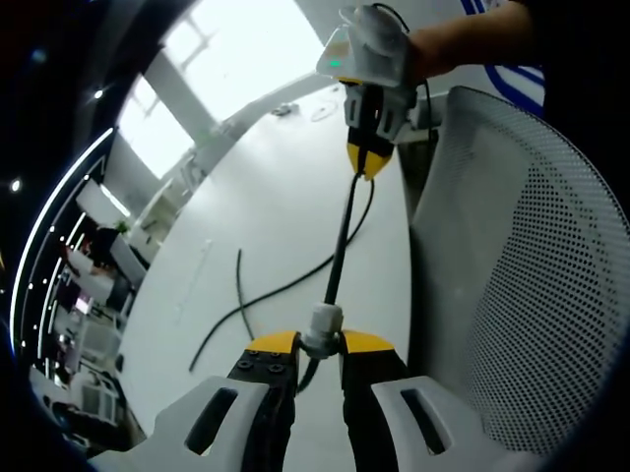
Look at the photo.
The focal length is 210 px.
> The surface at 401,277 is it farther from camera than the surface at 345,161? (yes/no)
no
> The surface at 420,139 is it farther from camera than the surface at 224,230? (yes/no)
yes
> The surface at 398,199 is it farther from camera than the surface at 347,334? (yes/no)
yes
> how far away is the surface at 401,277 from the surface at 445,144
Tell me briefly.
That's roughly 190 millimeters.
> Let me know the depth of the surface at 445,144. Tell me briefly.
Roughly 187 millimeters from the viewpoint.
